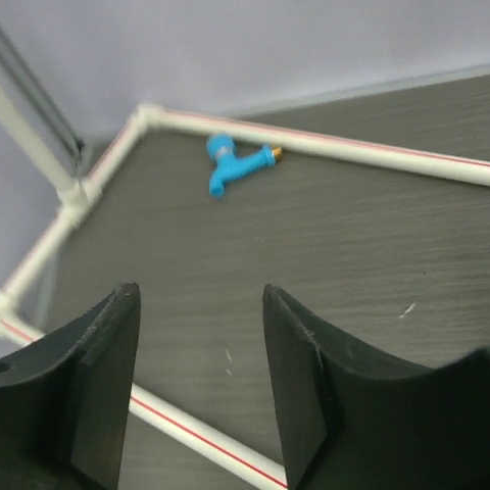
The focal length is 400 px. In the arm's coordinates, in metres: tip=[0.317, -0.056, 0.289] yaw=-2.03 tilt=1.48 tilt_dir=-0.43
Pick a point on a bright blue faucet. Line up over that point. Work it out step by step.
Bright blue faucet: at (233, 167)
Going straight down, the gripper lands at: (274, 428)
Error right in the picture ≈ -0.022 m
Error up in the picture ≈ 0.318 m
Picture right, in the arm's axes = (cos(yaw), sin(yaw)) = (cos(-2.03), sin(-2.03)) = (-0.443, -0.896)
Picture up, in the arm's axes = (-sin(yaw), cos(yaw)) = (0.896, -0.443)
Move = error right × picture right + error up × picture up = -0.022 × (-0.443, -0.896) + 0.318 × (0.896, -0.443) = (0.295, -0.121) m
New position = tip + move = (0.317, -0.056) + (0.295, -0.121) = (0.612, -0.177) m
Distance to move = √(0.295² + (-0.121)²) = 0.319 m
Lined up to begin with (within 0.02 m)? 0.319 ≥ 0.02, so no
